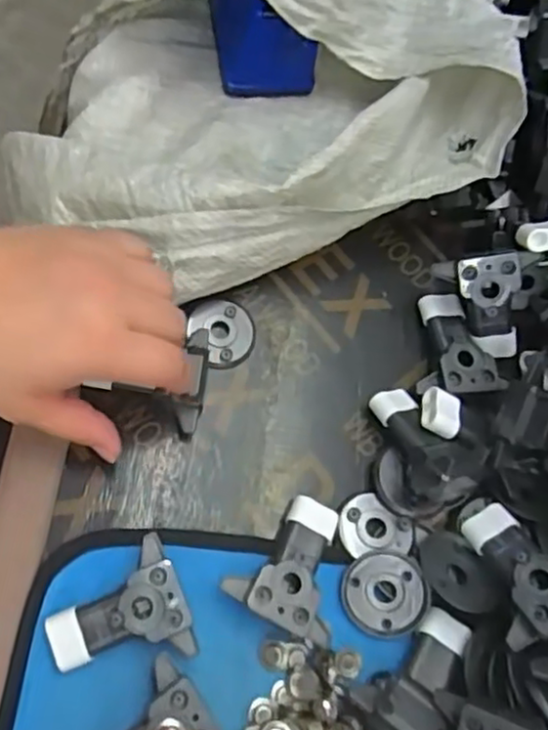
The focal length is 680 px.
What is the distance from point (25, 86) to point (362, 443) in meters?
0.438

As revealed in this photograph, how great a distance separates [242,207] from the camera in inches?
13.85

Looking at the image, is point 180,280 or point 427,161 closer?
point 180,280

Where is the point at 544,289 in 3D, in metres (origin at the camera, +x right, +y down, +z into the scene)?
(0.157, -0.046, 0.413)

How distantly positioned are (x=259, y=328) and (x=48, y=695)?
0.714 feet

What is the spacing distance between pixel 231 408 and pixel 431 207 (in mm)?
182

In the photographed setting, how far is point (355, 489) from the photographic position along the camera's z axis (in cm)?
38.4

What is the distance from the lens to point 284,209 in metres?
0.362

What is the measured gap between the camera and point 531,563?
0.340 meters

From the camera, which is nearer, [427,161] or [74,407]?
[74,407]

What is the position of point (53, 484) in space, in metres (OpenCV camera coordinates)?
(-0.115, 0.060, 0.346)

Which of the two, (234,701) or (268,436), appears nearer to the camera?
(234,701)

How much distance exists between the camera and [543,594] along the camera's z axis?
12.94 inches

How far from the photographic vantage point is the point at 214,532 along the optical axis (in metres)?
0.359

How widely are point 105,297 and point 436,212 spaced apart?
243 mm

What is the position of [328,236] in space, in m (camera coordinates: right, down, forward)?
(0.030, -0.076, 0.392)

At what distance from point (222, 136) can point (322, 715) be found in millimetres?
332

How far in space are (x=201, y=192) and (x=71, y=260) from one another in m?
0.097

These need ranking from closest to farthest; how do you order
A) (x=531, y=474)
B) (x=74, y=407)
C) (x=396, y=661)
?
(x=74, y=407)
(x=396, y=661)
(x=531, y=474)

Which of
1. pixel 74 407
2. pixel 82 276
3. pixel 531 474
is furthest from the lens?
pixel 531 474

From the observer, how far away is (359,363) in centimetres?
40.9

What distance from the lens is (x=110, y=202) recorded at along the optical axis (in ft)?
1.171

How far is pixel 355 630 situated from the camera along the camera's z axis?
0.357 m
